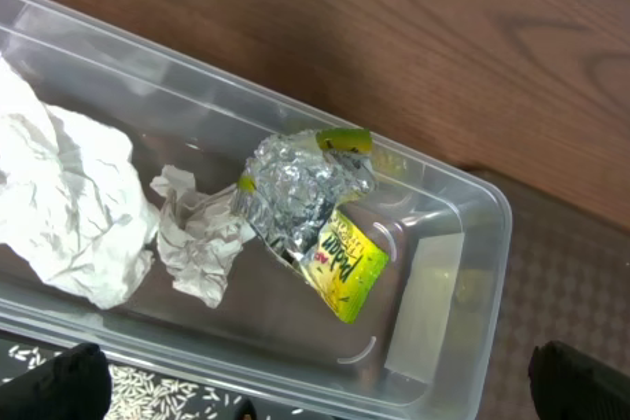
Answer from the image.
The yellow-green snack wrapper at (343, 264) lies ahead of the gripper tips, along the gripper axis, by 7.1 inches.
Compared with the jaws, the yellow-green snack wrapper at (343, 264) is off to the right.
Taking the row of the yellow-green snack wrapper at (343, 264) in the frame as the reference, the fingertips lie below it.
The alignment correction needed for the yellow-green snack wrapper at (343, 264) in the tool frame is 0.7 inches to the right and 3.6 inches down.
